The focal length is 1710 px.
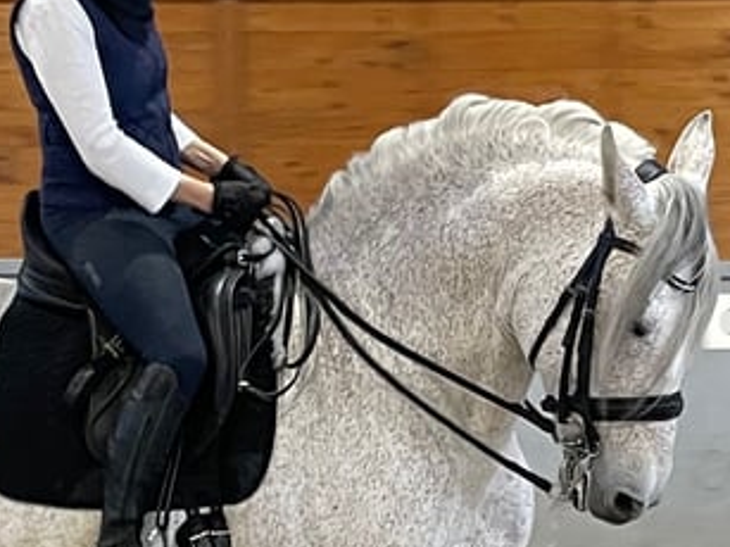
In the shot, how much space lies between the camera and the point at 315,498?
10.3 feet

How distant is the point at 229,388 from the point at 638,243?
0.77 metres

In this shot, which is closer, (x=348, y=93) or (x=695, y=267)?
(x=695, y=267)

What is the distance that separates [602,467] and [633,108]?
3.65 meters

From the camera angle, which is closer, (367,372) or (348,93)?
(367,372)

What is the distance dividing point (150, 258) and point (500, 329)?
2.16 ft

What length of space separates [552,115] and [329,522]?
863mm

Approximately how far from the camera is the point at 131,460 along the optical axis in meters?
3.04

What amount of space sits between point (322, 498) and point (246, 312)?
1.23ft

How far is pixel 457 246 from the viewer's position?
324 centimetres

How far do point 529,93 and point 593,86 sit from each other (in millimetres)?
233

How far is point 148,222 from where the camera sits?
3193 mm

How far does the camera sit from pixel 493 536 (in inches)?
127

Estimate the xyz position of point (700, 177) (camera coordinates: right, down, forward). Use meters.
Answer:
(0.58, -0.17, 3.12)

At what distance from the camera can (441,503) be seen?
3.15m

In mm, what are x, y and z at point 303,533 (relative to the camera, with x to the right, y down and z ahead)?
(-111, 476, 3120)

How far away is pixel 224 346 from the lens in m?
3.15

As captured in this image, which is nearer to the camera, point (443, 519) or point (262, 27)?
point (443, 519)

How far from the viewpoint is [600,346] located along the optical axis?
2.99 meters

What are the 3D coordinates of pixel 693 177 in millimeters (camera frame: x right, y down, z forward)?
(570, -165, 3117)

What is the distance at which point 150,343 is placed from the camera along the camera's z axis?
306cm
